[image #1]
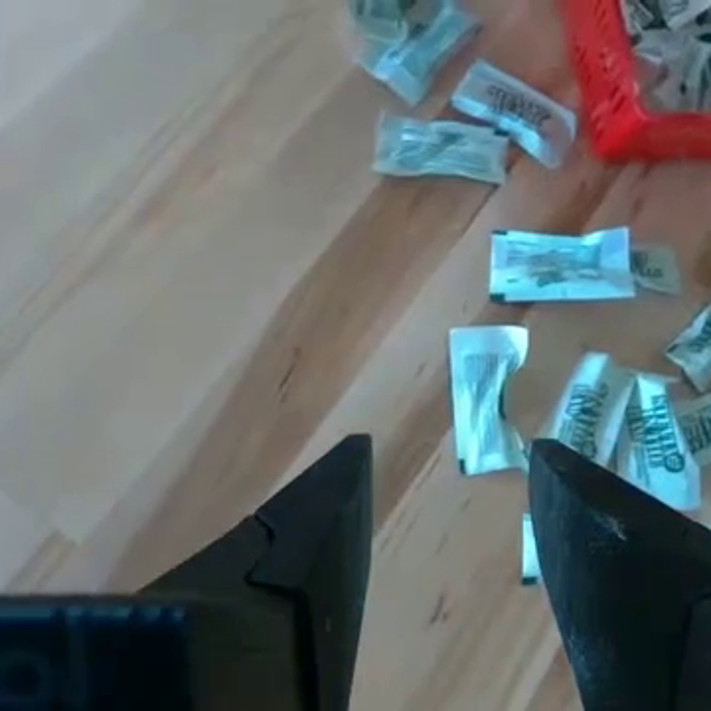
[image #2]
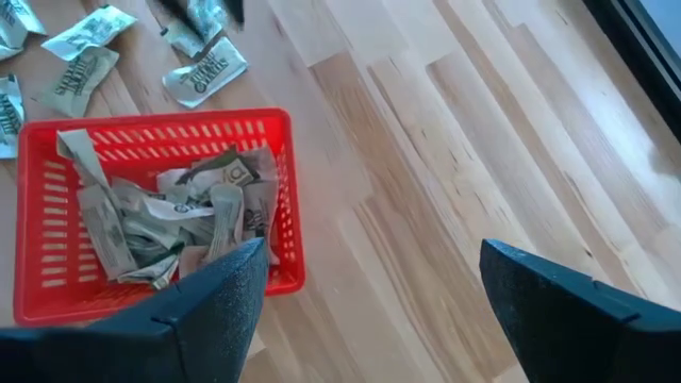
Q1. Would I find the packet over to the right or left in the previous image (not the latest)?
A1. right

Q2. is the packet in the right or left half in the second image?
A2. left

